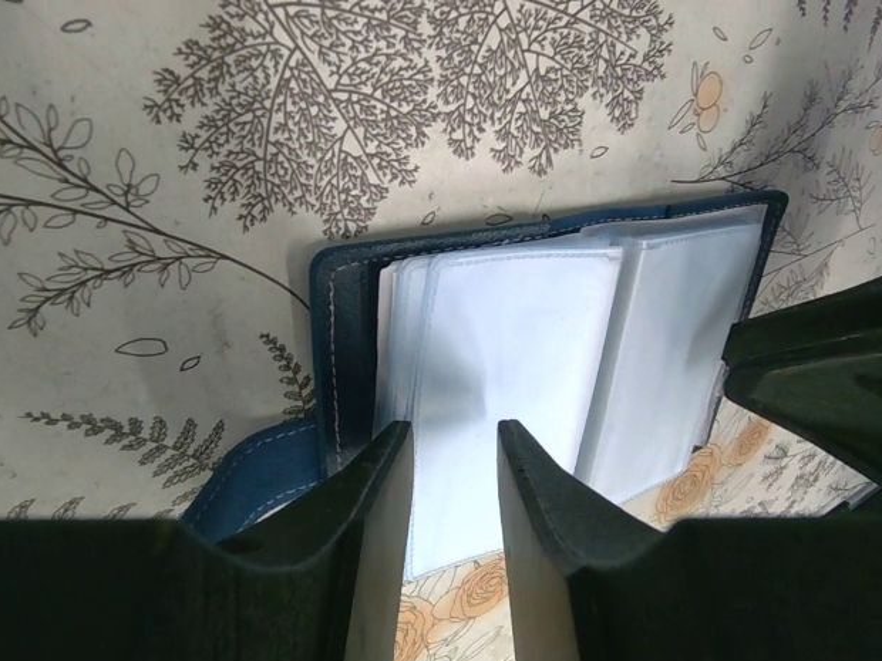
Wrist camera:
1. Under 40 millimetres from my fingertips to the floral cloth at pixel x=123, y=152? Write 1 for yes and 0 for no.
0
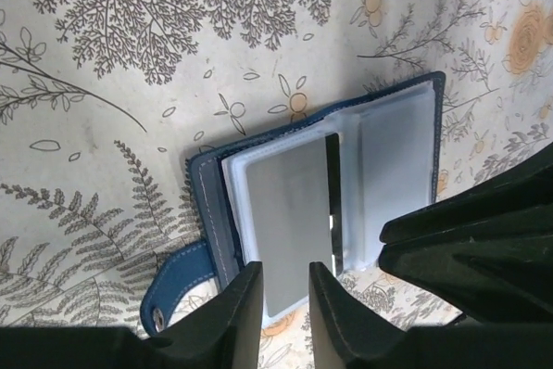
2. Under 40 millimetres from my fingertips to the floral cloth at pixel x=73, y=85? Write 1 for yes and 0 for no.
0
